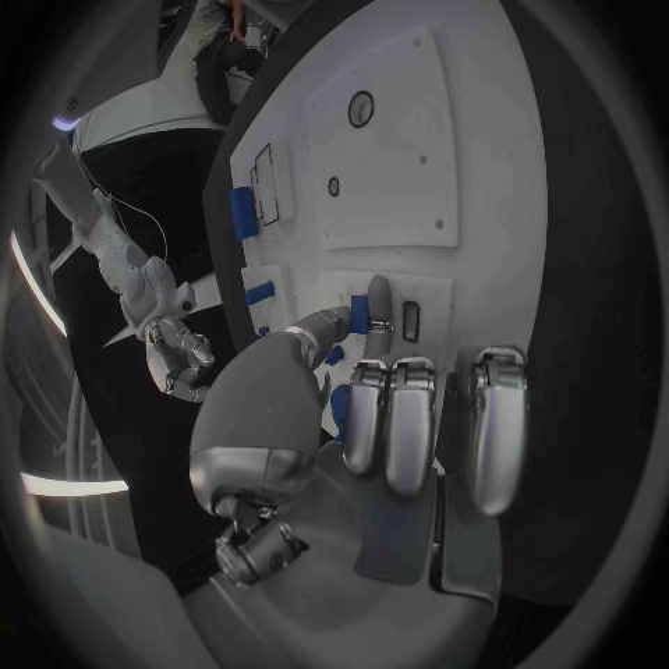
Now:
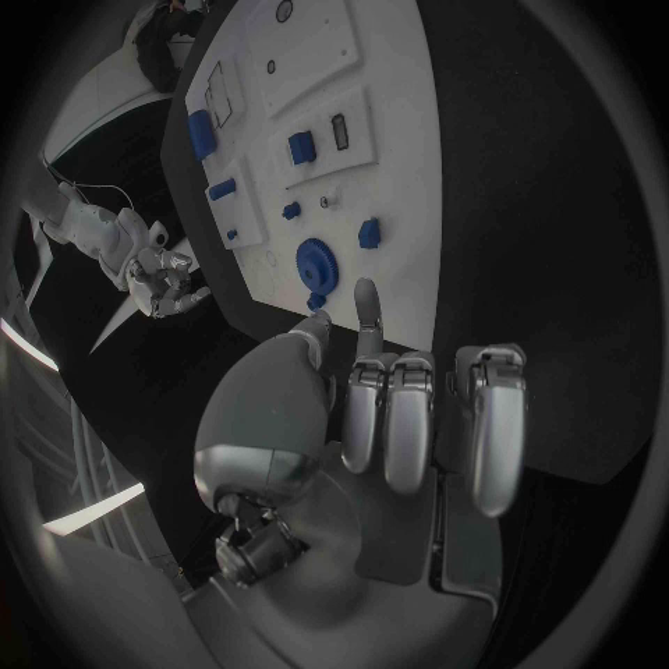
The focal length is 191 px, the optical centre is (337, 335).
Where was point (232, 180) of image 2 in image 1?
[270, 283]
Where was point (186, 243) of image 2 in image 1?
[213, 279]
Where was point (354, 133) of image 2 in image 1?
[429, 332]
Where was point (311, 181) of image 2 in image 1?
[363, 340]
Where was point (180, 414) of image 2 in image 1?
[181, 440]
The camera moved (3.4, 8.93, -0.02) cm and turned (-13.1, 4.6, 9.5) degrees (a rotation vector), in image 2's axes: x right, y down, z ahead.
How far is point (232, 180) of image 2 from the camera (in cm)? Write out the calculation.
Match in image 1: (270, 283)
Lens distortion: too large to triangulate
Depth by eye ≈ 21.3 cm
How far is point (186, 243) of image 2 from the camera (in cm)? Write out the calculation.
Match in image 1: (213, 279)
Lens distortion: too large to triangulate
Depth by eye ≈ 114.0 cm
